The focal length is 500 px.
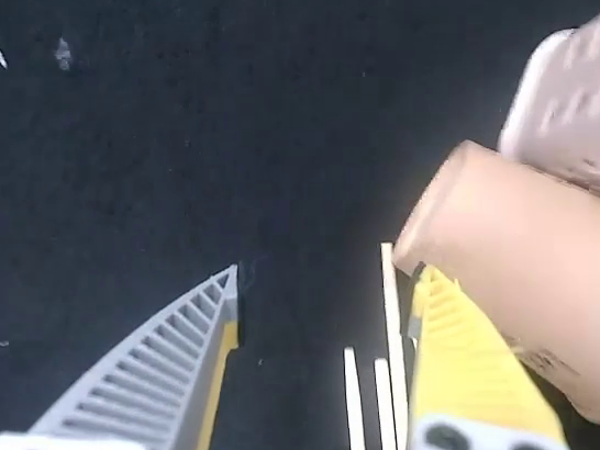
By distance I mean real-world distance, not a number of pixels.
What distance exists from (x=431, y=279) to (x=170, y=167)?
119 mm

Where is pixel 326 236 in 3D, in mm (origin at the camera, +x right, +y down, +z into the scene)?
(11, 5, 207)

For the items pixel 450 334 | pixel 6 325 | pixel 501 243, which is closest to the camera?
pixel 450 334

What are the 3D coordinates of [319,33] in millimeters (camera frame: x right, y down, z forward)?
(8, -81, 209)

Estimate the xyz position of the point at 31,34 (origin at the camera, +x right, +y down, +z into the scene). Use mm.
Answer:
(-109, -77, 201)

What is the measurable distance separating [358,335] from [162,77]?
0.134 metres

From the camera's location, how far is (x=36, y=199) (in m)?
0.199

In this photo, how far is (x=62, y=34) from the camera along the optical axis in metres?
0.202

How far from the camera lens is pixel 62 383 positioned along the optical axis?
19.9cm

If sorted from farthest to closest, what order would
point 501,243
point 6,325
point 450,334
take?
1. point 6,325
2. point 501,243
3. point 450,334

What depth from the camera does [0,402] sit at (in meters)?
0.197

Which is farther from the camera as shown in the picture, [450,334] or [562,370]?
[562,370]

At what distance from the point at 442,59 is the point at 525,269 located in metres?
0.101

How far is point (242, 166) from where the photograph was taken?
0.206 metres

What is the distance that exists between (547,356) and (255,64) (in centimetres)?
15.4

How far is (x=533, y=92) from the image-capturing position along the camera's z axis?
202mm

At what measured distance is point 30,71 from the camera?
20.0 cm

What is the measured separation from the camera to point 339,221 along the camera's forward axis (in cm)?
20.8

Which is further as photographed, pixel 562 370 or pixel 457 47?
pixel 457 47

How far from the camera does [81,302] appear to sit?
0.200 meters

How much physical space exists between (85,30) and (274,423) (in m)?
0.177

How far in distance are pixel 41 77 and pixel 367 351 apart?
0.569 feet

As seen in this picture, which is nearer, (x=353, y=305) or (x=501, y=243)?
(x=501, y=243)
